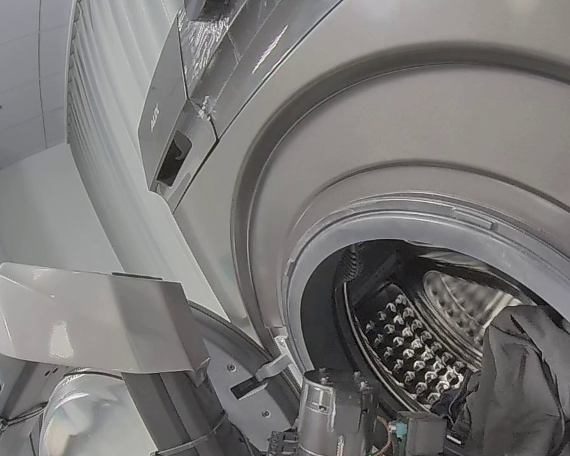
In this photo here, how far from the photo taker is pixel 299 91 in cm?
18.7

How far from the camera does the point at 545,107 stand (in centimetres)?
9.5

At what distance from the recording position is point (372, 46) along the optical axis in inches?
5.56

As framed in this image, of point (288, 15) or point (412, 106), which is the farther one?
point (288, 15)

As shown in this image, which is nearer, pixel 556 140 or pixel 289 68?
pixel 556 140

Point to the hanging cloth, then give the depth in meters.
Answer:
[524,426], 0.227 meters

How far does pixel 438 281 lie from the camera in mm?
517

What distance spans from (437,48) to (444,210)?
7.1cm

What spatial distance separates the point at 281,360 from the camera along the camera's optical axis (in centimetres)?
36.1

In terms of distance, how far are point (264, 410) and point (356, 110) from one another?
1.052ft

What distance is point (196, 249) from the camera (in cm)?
43.1

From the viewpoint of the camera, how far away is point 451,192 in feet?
0.469

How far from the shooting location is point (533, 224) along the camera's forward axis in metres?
0.114

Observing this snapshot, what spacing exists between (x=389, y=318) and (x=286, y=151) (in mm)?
430

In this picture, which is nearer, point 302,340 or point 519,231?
point 519,231

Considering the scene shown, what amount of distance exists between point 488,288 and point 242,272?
357 mm

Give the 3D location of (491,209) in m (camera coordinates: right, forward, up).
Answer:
(0.088, 0.128, 0.012)

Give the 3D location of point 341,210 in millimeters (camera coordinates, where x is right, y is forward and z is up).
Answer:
(33, 203, 11)
